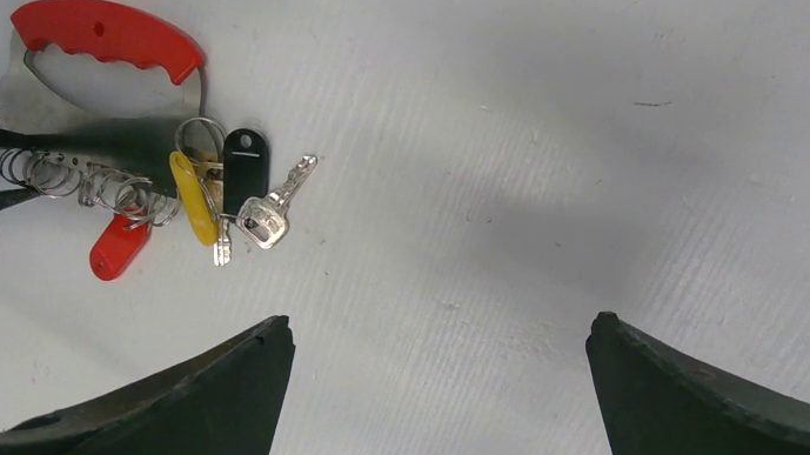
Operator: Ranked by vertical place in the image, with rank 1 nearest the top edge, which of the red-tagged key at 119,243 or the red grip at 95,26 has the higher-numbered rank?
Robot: the red-tagged key
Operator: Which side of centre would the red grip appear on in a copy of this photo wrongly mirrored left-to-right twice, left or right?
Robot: left
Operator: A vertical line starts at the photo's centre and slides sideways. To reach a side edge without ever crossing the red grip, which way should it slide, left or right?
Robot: right
